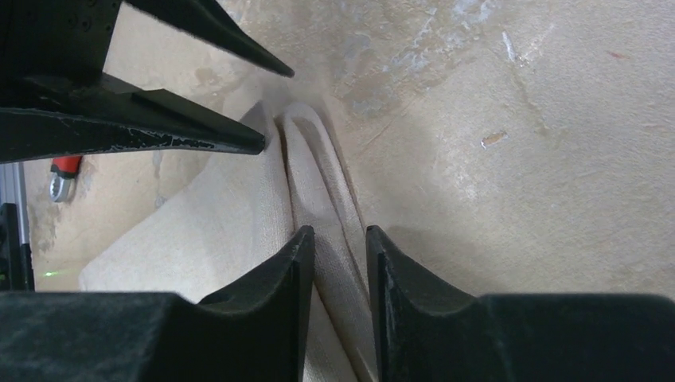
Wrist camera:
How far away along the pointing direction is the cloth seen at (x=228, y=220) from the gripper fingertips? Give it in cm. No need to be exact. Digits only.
4

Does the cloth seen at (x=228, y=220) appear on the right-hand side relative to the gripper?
No.

